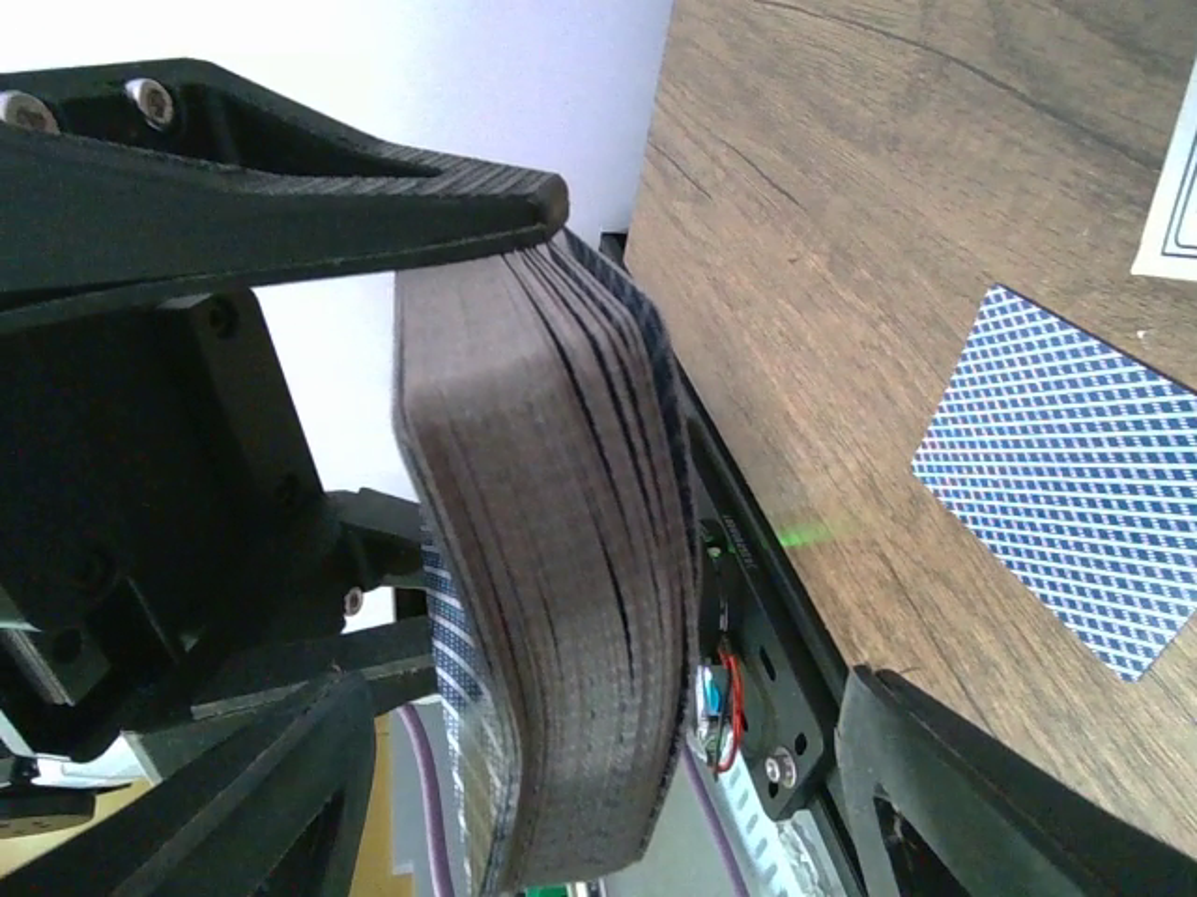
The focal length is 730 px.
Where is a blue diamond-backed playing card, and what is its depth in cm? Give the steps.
Pixel: (1057, 447)
Opposite edges: (1019, 576), (1141, 365)
Size in the image = sqrt((1141 - 1019)**2 + (576 - 365)**2) = 244 px
True size ~ 6.0 cm
Depth = focal length * true size / size in the image = 730 * 6.0 / 244 = 18.0 cm
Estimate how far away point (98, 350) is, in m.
0.112
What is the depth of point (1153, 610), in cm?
15.7
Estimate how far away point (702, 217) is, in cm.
37.7
